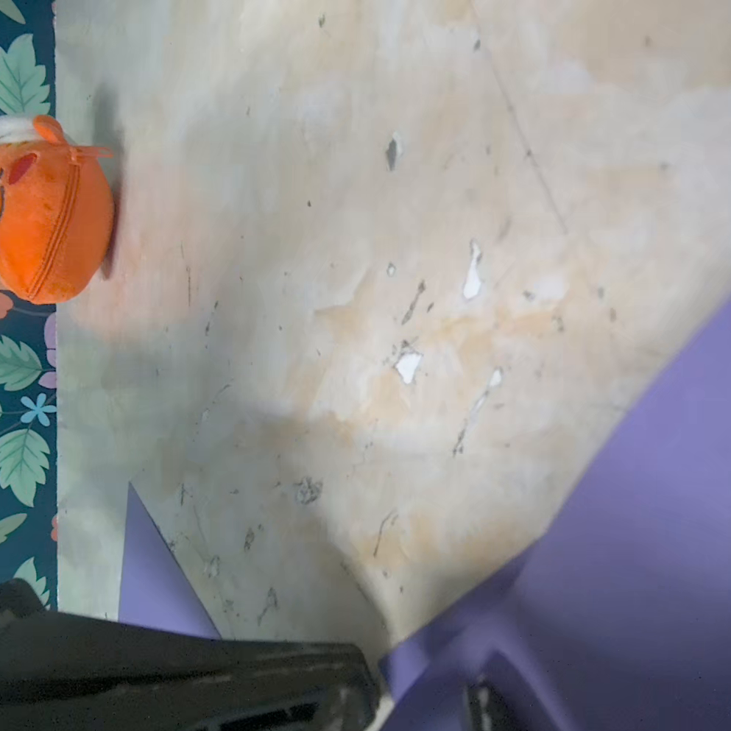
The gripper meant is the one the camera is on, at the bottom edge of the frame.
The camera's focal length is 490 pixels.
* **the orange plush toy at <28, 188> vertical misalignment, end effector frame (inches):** 3.1 up
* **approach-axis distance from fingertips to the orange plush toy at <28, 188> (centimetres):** 19.3
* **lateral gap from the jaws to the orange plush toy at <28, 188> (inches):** 7.0 to the left
